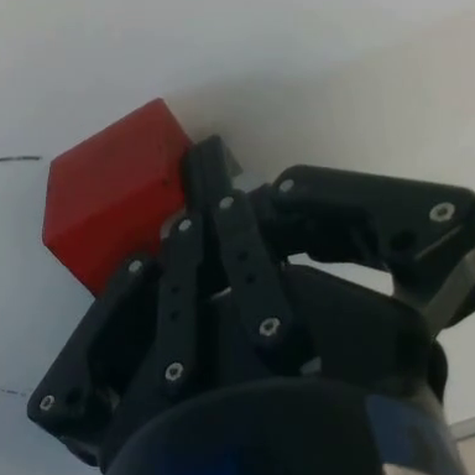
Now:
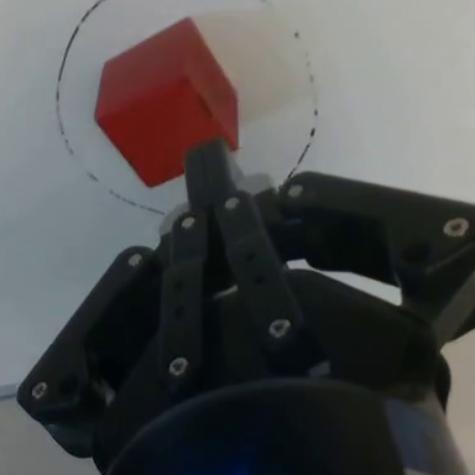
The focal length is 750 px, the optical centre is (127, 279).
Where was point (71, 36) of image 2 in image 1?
out of view
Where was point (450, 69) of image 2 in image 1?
hidden
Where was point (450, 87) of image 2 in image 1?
hidden
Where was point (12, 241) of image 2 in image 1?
out of view
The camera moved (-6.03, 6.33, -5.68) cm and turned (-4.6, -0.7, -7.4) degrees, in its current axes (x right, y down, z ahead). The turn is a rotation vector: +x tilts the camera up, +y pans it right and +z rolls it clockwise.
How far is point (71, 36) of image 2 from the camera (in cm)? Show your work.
Same point in image 1: out of view, so can't triangulate
Depth ≈ 36.0 cm
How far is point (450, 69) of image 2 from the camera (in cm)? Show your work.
Same point in image 1: hidden, so can't triangulate
Depth ≈ 35.4 cm
